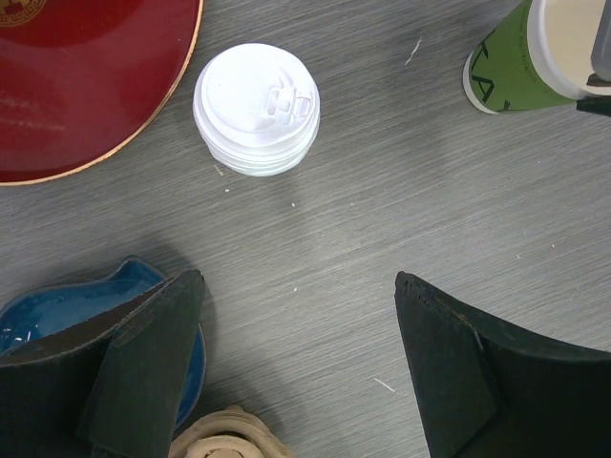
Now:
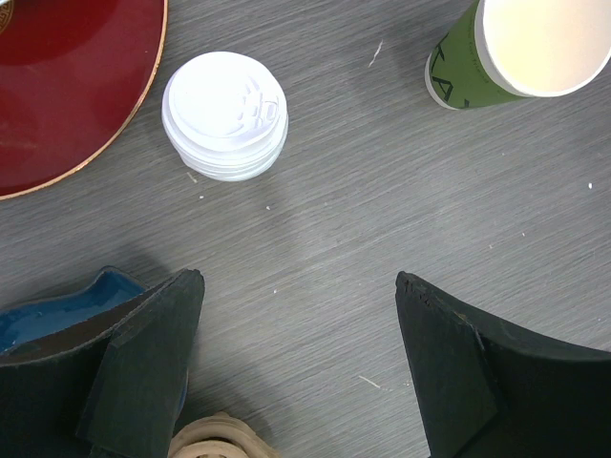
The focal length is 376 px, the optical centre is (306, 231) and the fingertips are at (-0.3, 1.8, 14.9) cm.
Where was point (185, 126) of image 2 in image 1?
[215, 118]
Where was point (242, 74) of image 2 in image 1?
[275, 68]
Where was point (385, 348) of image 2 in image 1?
[402, 353]
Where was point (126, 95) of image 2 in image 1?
[157, 84]
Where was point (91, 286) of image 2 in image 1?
[113, 275]
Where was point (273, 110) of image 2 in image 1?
[306, 107]
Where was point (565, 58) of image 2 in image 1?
out of view
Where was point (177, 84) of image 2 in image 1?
[209, 74]
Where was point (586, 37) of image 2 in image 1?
out of view
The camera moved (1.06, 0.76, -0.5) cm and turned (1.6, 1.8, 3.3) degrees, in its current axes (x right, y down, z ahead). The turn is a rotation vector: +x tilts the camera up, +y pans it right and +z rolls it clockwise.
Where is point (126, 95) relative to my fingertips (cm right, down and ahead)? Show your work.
In image 1: (157, 84)
Lens distortion: small
With the camera's turn undone = (157, 84) rotated by (-1.6, -1.8, -3.3) degrees = (137, 103)
Parallax in x = 137 - 126 = 11 px
Pixels from centre = 137 - 306 = -169 px
Depth = (focal length * move right - pixels from centre * move ahead) / parallax = (376 * 1.06 - (-169) * (-0.5)) / 11 = (398.56 - 84.5) / 11 = 314.06 / 11 = 28.6 cm
Right of the camera ≈ -13.8 cm
Down from the camera ≈ -10.4 cm
Offset = (right, down, depth) - fingertips = (-13.8, -10.4, 28.6) - (-0.3, 1.8, 14.9) = (-13.5, -12.2, 13.7) cm
Between the fingers? no
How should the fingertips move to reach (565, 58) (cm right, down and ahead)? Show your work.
In image 1: out of view, so can't triangulate
Depth by eye ≈ 21.8 cm
Right of the camera ≈ 15.2 cm
Down from the camera ≈ -10.1 cm
Offset = (right, down, depth) - fingertips = (15.2, -10.1, 21.8) - (-0.3, 1.8, 14.9) = (15.5, -11.9, 6.9) cm
Between the fingers? no
